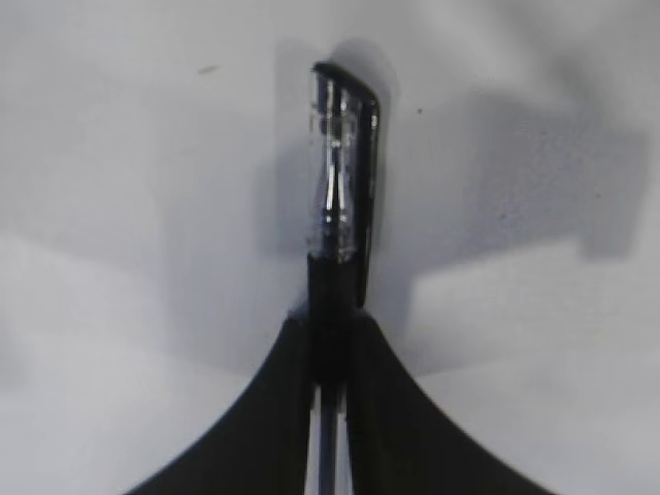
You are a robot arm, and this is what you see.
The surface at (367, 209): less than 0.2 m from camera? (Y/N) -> Y
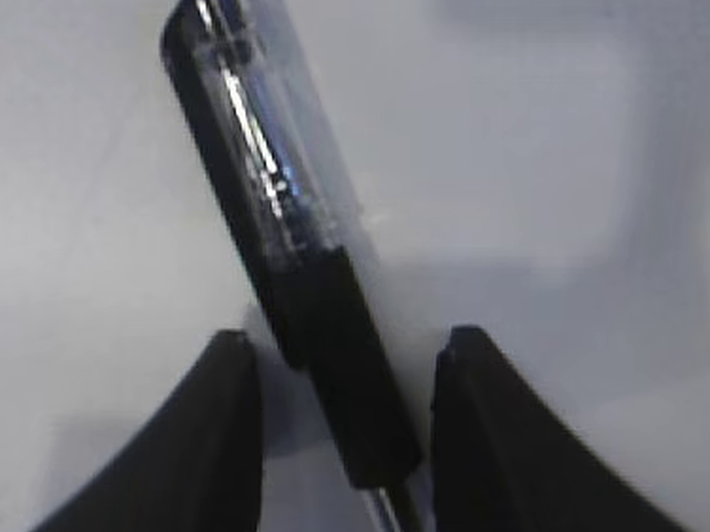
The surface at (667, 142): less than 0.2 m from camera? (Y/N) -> Y
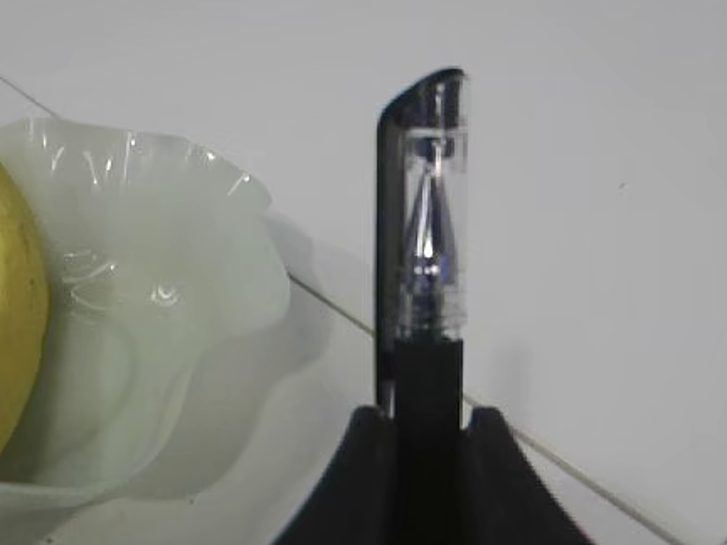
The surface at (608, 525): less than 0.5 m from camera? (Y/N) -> Y
